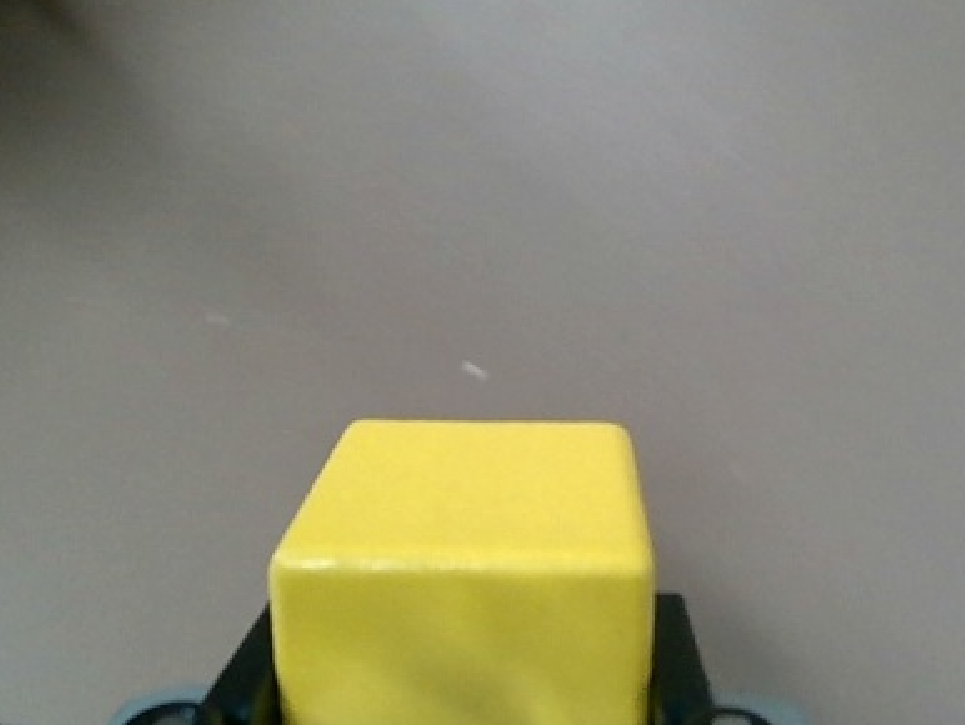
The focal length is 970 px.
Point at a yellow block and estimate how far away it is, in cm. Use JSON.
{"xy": [461, 566], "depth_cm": 12.5}
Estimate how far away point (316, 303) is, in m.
0.373
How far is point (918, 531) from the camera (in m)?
0.357
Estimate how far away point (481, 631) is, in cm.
12.6
